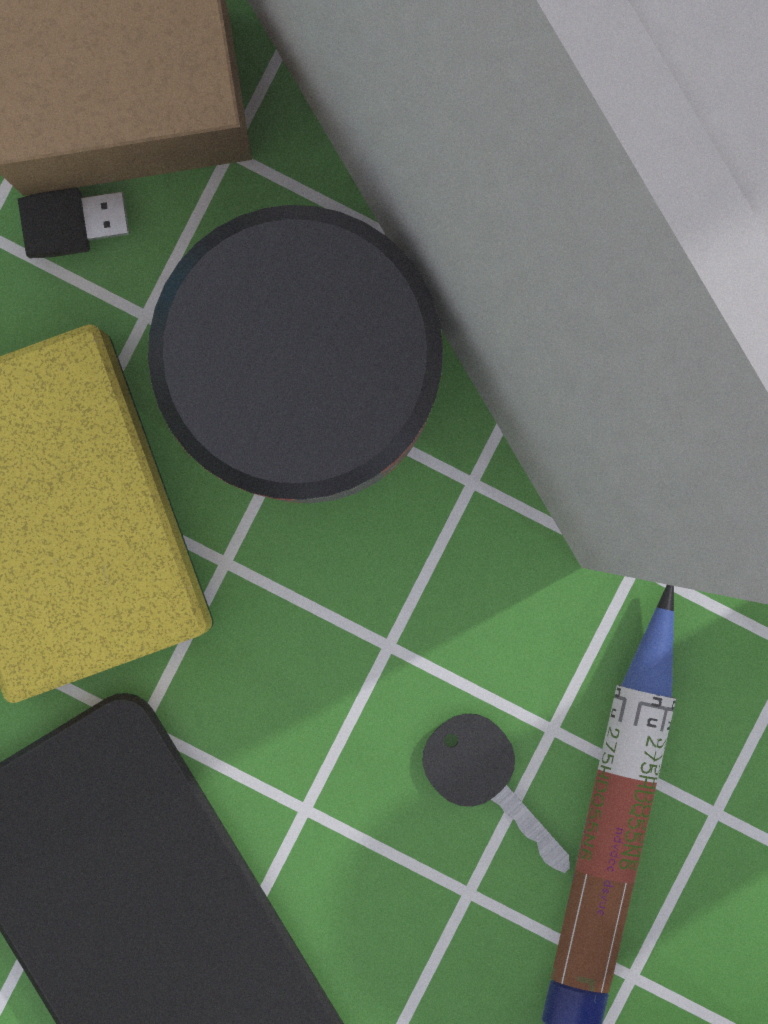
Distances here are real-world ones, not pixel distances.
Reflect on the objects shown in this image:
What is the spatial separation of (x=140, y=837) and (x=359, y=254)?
0.197m

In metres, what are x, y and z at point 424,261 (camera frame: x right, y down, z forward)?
(0.010, -0.063, 0.750)

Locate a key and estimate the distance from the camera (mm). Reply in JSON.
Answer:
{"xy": [484, 776], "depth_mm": 846}

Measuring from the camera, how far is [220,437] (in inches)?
29.11

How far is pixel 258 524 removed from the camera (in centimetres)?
84.9

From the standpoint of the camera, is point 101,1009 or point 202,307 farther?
point 101,1009

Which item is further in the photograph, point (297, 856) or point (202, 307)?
point (297, 856)

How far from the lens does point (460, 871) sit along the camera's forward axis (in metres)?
0.849

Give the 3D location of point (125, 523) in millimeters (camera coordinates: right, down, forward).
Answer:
(-71, 3, 811)

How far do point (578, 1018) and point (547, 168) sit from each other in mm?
476

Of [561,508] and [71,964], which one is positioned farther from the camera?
[71,964]

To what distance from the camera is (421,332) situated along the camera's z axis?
2.427 ft

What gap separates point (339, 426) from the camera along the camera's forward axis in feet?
2.426

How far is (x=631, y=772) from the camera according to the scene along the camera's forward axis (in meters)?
0.832

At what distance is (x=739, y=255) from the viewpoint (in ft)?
1.049

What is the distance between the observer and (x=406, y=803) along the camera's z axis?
84.9 centimetres

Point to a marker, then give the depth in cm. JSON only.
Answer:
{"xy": [615, 829], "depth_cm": 83.2}

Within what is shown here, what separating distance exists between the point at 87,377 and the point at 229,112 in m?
0.086
